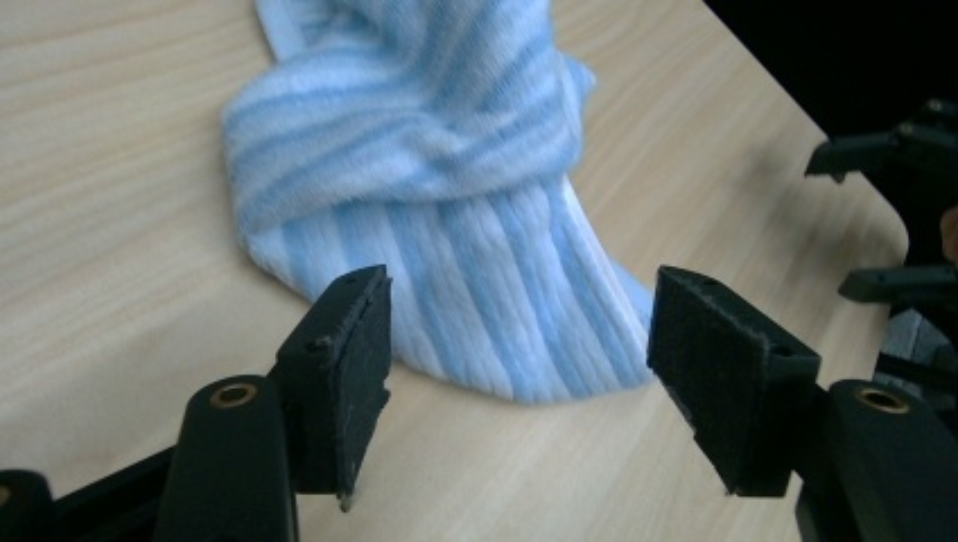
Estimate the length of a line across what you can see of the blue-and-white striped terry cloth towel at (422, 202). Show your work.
True size ~ 11.7 cm
Endpoints: (233, 202), (577, 202)
Size in pixels = 577 - 233 = 344 px
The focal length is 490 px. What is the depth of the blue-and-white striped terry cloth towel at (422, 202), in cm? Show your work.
Distance from the camera = focal length * true size / size in pixels = 490 * 11.7 / 344 = 16.7 cm
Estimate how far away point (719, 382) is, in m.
0.080
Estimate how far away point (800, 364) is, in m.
0.068
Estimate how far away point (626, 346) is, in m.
0.178
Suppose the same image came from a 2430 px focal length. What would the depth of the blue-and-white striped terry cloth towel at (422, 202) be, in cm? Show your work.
Distance from the camera = focal length * true size / size in pixels = 2430 * 11.7 / 344 = 82.6 cm
